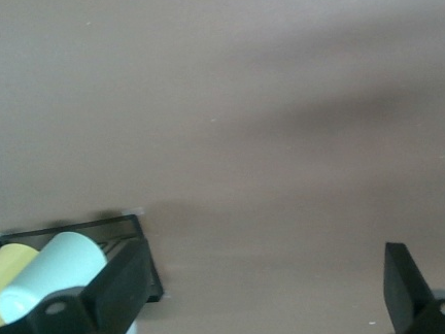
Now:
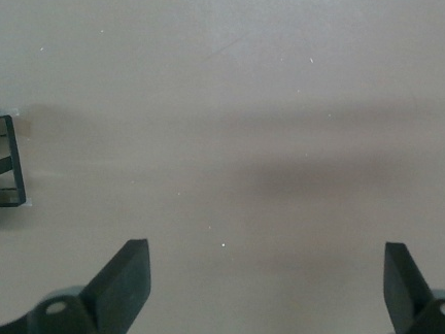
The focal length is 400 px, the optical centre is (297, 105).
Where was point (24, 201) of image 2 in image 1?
[162, 294]
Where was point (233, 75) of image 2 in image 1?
[364, 148]
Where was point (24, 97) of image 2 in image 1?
[145, 195]
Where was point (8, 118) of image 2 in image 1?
[134, 217]
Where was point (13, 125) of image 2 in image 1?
[140, 223]
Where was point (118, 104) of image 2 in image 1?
[242, 192]
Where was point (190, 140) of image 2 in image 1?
[324, 221]
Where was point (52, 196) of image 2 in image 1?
[188, 287]
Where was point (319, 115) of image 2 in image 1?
out of view
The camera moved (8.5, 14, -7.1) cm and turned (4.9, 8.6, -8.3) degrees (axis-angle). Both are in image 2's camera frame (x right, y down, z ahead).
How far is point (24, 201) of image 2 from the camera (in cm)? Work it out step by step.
Match in image 1: (162, 294)
Lens distortion: small
Corrected for the turn = (162, 294) rotated by (-4.9, -8.6, 8.3) degrees = (50, 324)
Shift in y = 324 − 201 = 123 px
Pixels from centre = 324 − 105 = 219 px
Depth = (focal length × move down − pixels from centre × move ahead) ÷ shift = (400 × 14 − 219 × (-7.1)) ÷ 123 = (5600 − (-1554.9)) ÷ 123 = 7154.9 ÷ 123 = 58.2 cm
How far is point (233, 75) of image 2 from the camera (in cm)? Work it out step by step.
Match in image 1: (364, 148)
Lens distortion: small
Corrected for the turn = (364, 148) rotated by (-4.9, -8.6, 8.3) degrees = (295, 187)
Shift in y = 187 − 75 = 112 px
Pixels from centre = 187 − 105 = 82 px
Depth = (focal length × move down − pixels from centre × move ahead) ÷ shift = (400 × 14 − 82 × (-7.1)) ÷ 112 = (5600 − (-582.2)) ÷ 112 = 6182.2 ÷ 112 = 55.2 cm
